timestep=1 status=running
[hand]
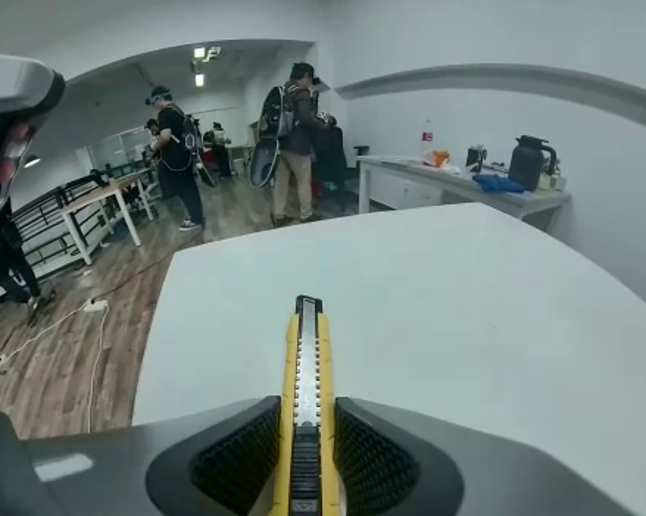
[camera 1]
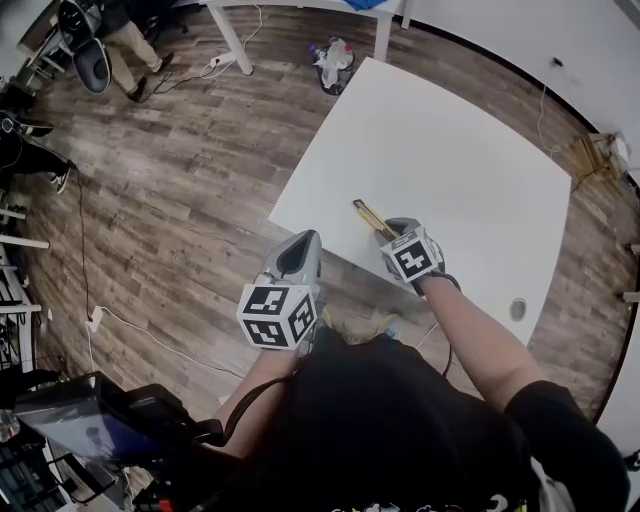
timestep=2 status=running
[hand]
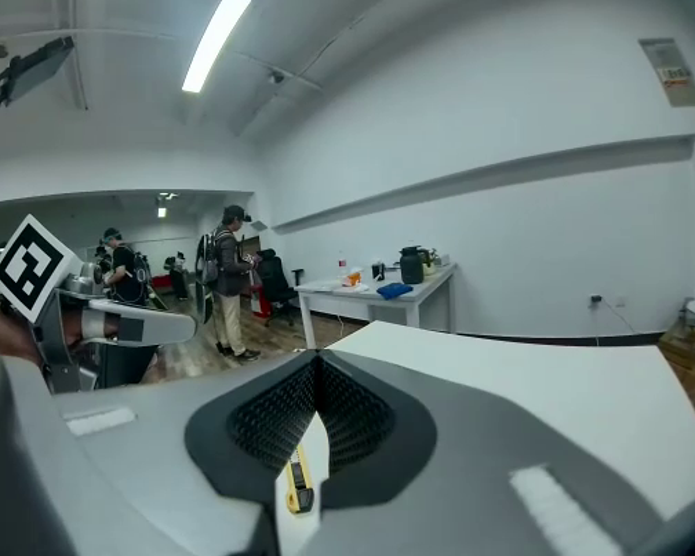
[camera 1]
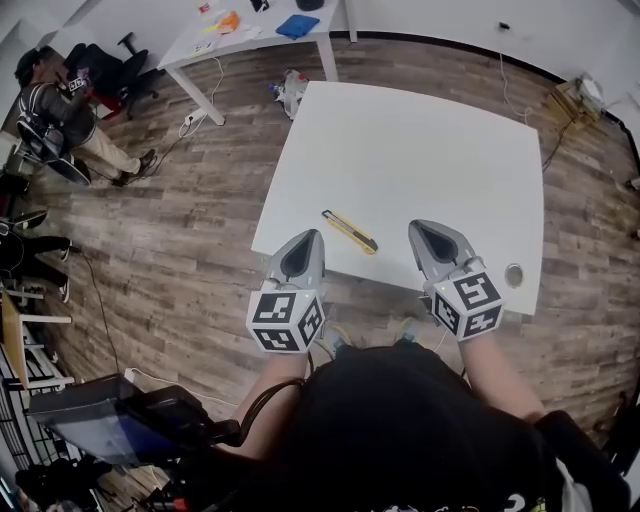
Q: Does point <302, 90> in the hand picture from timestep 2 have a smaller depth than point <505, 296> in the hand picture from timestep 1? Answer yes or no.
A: no
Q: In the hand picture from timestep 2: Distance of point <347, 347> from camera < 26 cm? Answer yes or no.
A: no
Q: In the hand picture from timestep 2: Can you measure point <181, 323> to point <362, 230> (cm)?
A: 214.1
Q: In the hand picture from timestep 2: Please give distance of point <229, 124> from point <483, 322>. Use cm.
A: 416.6
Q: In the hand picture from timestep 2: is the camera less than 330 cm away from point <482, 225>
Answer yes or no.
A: yes
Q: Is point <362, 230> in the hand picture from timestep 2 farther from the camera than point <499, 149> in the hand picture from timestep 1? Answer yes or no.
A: yes
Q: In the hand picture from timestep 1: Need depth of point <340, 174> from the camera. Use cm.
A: 262.8
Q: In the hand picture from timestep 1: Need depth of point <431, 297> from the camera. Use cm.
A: 19.1
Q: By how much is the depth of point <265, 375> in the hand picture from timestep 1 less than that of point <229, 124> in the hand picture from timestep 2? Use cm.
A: 230.1
